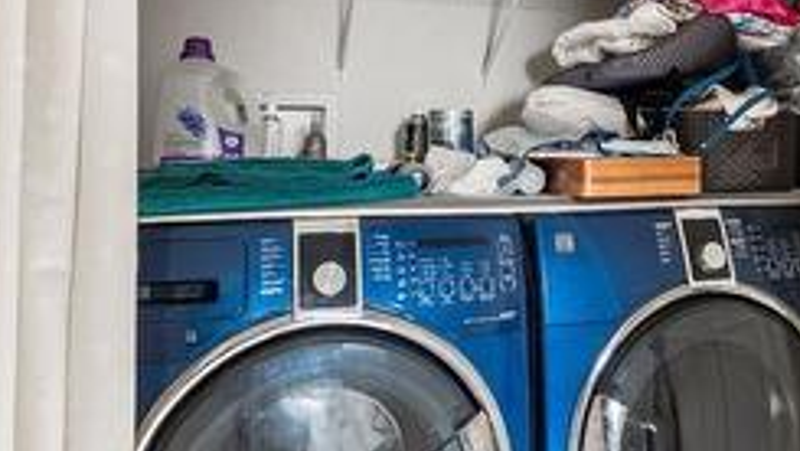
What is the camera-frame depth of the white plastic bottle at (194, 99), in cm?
159.3
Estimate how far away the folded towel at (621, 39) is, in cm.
158.8
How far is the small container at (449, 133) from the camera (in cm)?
180.9
